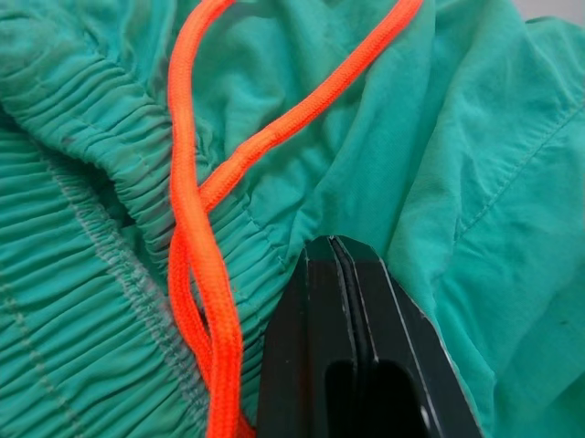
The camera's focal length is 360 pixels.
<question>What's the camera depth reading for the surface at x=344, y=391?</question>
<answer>57 millimeters</answer>
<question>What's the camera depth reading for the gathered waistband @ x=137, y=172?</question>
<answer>74 millimeters</answer>
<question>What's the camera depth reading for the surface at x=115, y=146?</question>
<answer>74 millimeters</answer>
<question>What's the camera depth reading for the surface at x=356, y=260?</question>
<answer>73 millimeters</answer>
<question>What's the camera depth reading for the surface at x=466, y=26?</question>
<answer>109 millimeters</answer>
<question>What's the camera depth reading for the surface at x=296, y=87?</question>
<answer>100 millimeters</answer>
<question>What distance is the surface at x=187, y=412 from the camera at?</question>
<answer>71 millimeters</answer>
